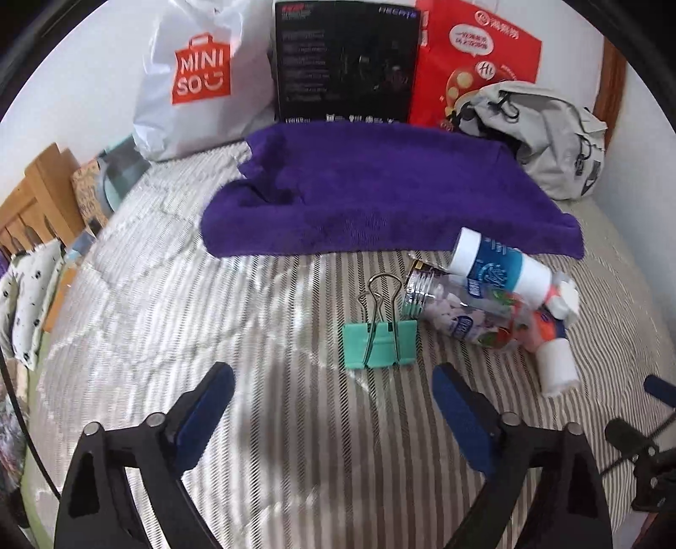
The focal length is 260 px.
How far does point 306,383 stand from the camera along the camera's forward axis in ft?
0.454

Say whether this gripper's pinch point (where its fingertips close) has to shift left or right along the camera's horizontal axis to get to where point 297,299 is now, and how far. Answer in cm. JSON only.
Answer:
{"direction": "left", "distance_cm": 2.4}

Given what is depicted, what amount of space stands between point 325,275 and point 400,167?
0.592 feet

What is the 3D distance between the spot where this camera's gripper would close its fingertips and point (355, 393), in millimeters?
24

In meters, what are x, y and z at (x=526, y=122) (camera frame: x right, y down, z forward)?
(0.271, -0.241, 0.229)

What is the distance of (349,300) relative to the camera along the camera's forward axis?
17.1cm

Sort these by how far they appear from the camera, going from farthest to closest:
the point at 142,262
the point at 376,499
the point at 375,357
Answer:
the point at 142,262, the point at 375,357, the point at 376,499

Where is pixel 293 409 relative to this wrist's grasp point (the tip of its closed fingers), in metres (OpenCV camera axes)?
(-0.022, 0.028, -0.001)

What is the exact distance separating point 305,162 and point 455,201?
17.0 centimetres

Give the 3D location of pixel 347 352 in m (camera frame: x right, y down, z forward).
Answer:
(0.007, 0.033, 0.140)

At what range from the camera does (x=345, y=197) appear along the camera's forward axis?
0.230m

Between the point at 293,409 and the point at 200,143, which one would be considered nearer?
the point at 293,409

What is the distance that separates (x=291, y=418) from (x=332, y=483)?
42 mm

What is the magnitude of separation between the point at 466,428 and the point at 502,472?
1.10 inches

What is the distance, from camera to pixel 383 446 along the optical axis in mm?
117

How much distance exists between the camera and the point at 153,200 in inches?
10.07

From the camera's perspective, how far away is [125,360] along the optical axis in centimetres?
13.9

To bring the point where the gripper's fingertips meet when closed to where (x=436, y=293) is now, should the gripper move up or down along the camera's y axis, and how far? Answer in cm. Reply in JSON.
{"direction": "up", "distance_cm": 3.4}

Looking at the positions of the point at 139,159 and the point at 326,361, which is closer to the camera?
the point at 326,361

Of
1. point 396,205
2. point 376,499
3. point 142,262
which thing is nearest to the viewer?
point 376,499

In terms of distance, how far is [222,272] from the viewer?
0.186 meters

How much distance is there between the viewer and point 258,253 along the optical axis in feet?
0.623

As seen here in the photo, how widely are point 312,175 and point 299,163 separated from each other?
0.104 feet

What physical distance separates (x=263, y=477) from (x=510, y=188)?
1.292ft

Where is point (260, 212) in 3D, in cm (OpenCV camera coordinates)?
(-5.0, -5.5, 16.7)

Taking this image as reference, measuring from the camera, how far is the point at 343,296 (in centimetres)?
17.3
